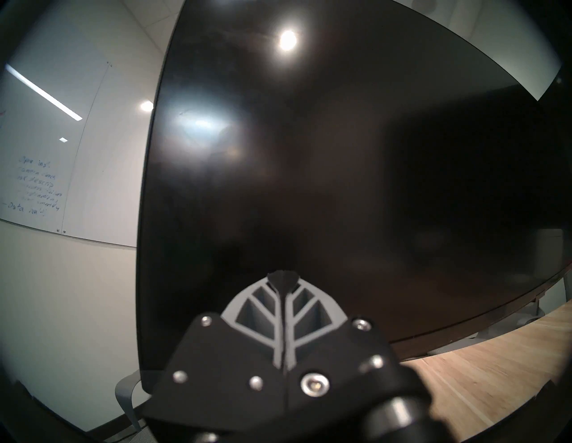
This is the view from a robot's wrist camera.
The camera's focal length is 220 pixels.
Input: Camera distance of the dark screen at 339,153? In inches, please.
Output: 6
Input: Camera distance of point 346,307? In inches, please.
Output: 6
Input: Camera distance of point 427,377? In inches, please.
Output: 17
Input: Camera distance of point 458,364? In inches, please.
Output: 17
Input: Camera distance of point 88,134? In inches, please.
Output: 43
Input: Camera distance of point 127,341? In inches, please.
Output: 46
